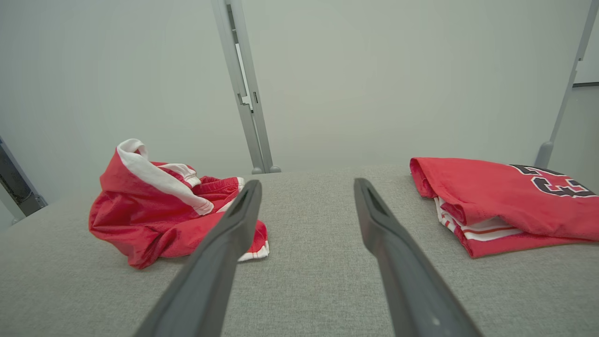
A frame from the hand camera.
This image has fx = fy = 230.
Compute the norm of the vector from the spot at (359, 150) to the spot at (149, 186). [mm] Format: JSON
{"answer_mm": 645}
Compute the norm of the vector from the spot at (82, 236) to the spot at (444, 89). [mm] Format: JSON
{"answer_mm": 921}
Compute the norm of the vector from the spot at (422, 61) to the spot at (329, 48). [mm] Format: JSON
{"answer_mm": 272}
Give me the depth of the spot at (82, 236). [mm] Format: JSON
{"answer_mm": 360}
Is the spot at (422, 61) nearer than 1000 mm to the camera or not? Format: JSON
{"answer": true}
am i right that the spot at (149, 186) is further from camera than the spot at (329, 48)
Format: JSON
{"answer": false}
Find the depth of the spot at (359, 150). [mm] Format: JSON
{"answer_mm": 785}
